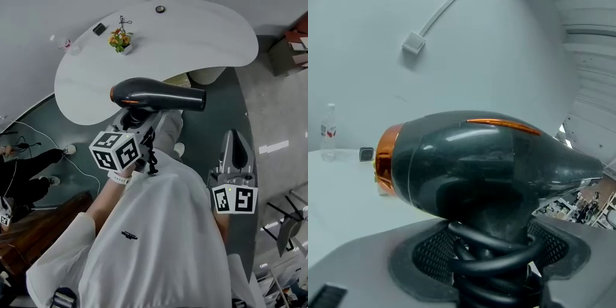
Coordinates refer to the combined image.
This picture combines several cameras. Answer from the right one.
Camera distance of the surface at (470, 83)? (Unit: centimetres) 66.5
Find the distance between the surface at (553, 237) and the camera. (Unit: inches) 2.0
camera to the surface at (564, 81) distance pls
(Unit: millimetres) 927
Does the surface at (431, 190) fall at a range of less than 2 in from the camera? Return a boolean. false
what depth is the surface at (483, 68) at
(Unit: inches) 25.2
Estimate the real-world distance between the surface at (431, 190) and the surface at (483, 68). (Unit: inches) 31.8
